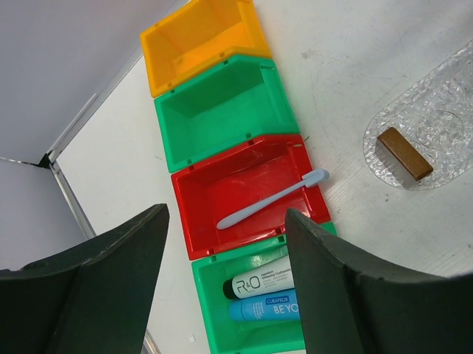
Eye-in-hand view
the orange bin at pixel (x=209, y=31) camera depth (mm) = 480
the blue tube forward offset from the fingertips along the tool axis (mm) = 24
the orange bin left or right of hand = left
